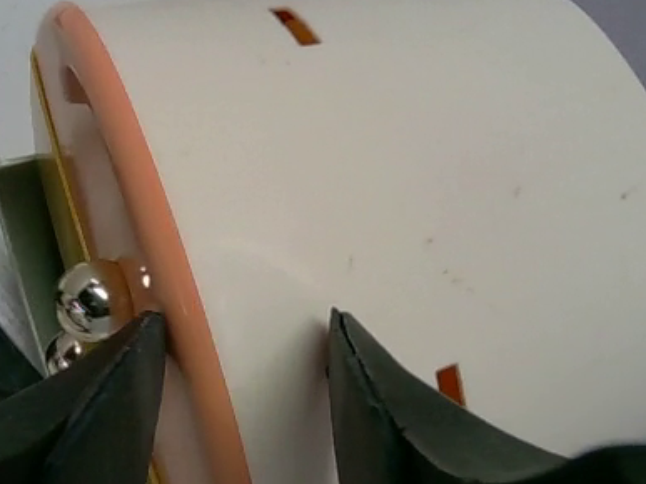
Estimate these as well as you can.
- the spot at pixel column 55, row 396 camera depth: 4 in.
- the spot at pixel column 361, row 222 depth estimate: 6 in.
- the spot at pixel column 601, row 396 depth value: 8 in.
- farther item, the spot at pixel column 109, row 302 vs the spot at pixel column 77, row 166: The spot at pixel column 77, row 166.
- farther from viewpoint the spot at pixel column 50, row 119 vs the spot at pixel column 526, row 279: The spot at pixel column 50, row 119.
